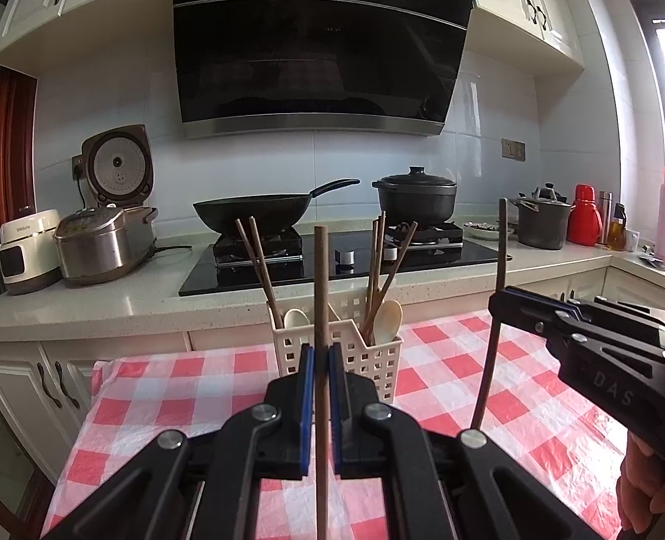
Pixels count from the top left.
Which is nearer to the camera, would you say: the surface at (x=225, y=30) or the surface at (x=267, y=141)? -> The surface at (x=225, y=30).
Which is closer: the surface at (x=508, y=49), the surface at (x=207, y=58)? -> The surface at (x=207, y=58).
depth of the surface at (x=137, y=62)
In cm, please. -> 75.3 centimeters.
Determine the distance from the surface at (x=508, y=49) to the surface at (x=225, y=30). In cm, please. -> 116.0 centimeters.
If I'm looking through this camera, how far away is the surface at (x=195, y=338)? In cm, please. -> 51.7 centimeters.
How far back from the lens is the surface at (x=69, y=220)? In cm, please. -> 56.5 centimeters.
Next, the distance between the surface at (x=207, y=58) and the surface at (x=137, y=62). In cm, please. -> 39.8 centimeters.
